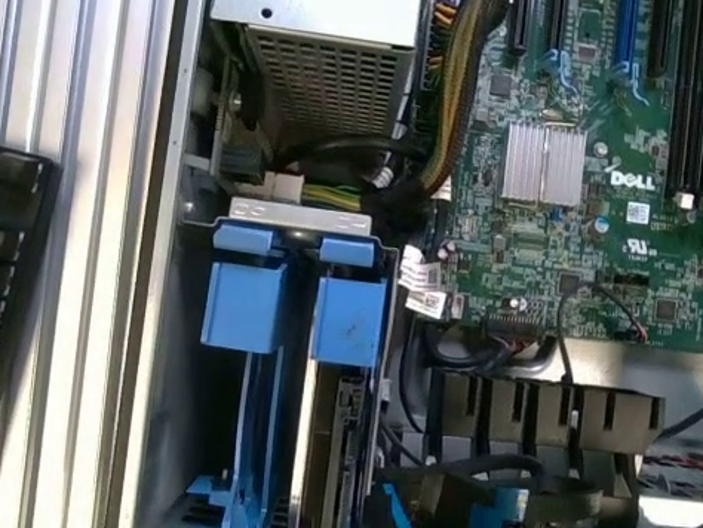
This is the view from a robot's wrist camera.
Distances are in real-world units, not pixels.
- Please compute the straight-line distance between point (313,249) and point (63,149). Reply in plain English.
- About 219 mm apart.
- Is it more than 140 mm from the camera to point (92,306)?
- Yes
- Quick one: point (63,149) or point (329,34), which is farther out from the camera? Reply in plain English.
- Point (63,149) is further away.
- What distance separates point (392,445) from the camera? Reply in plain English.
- Approximately 229 mm.
